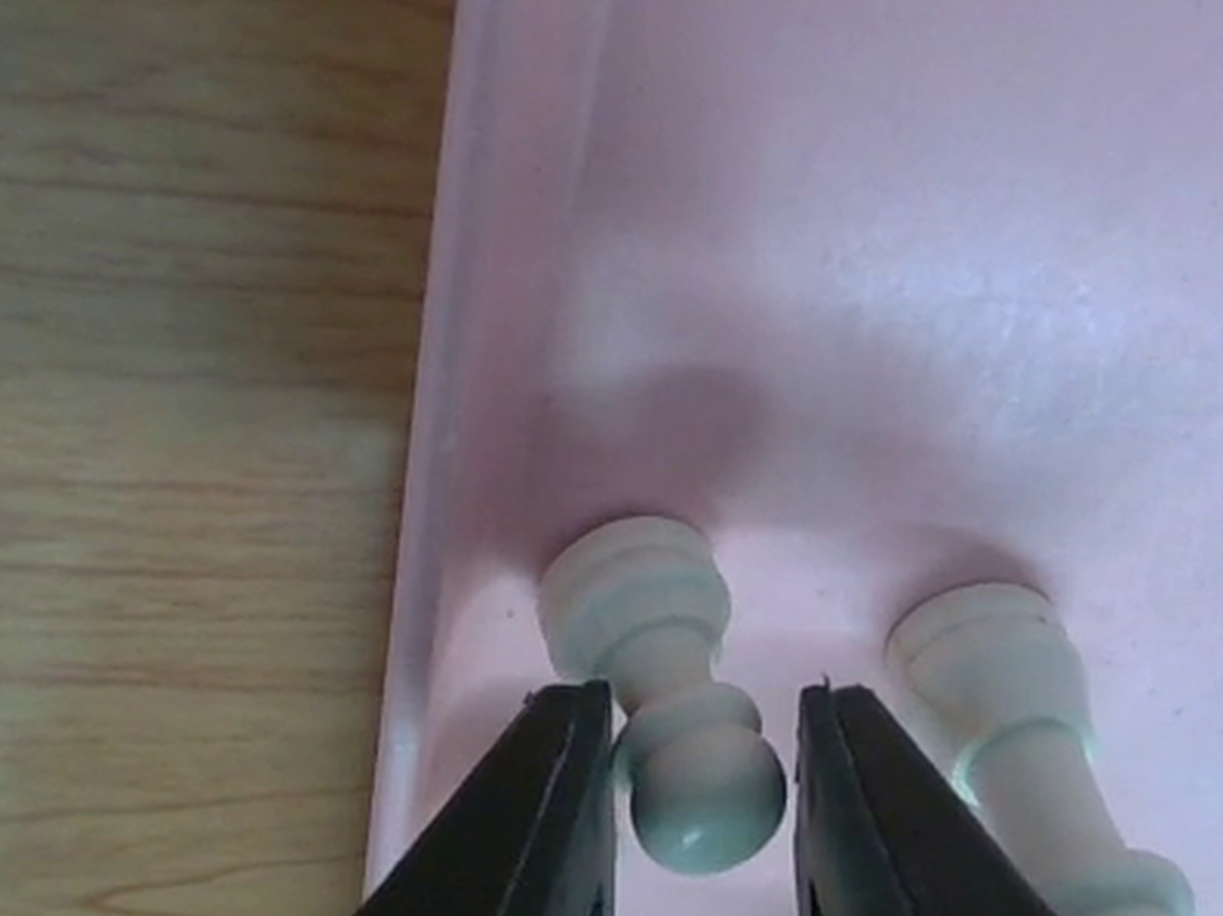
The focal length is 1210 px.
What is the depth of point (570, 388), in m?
0.10
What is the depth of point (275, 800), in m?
0.12
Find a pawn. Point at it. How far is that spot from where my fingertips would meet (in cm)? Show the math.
Where the fingertips would meet: pixel (710, 759), depth ≈ 9.5 cm
Pawn: pixel (634, 610), depth ≈ 9.8 cm
Forward = object depth − fingertip depth = 9.8 − 9.5 = 0.3 cm
Right of the fingertips ≈ -0.6 cm
Down from the fingertips ≈ -1.1 cm
Straight-line distance = √(forward² + right² + down²) = √(0.3² + (-0.6)² + (-1.1)²) = 1.3 cm
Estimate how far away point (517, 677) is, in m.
0.11
